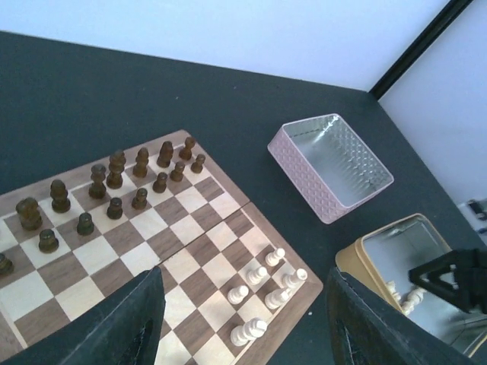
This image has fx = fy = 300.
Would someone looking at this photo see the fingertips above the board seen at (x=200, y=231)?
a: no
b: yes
a
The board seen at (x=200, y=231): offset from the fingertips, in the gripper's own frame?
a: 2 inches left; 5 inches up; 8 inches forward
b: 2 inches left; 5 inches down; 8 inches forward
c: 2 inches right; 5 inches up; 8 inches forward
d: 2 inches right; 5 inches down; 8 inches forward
b
